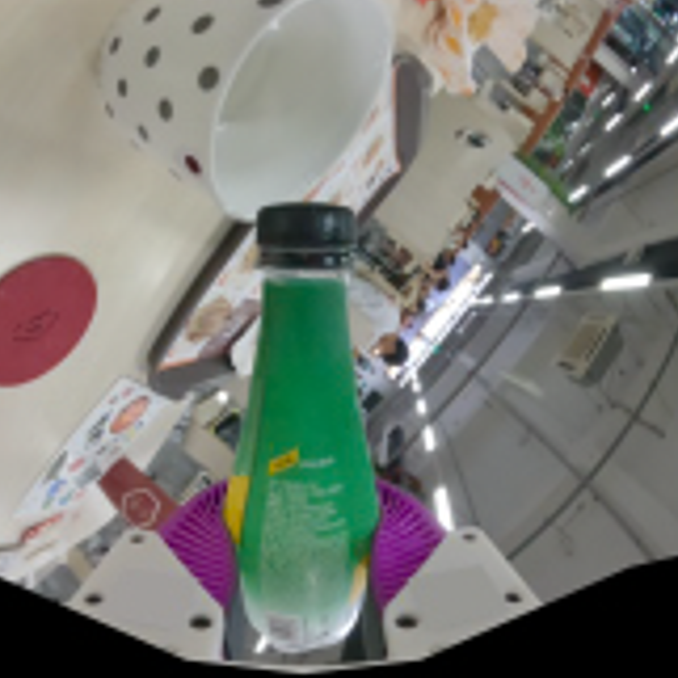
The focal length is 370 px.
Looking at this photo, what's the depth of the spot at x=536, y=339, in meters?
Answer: 5.206 m.
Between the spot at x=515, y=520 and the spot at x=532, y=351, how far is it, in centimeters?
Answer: 263.7 cm.
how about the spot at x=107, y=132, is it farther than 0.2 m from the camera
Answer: No.
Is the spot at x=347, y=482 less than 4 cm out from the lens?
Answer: No.
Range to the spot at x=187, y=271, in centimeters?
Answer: 26.0 cm.
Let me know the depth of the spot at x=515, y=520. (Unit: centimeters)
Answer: 362.3 cm.
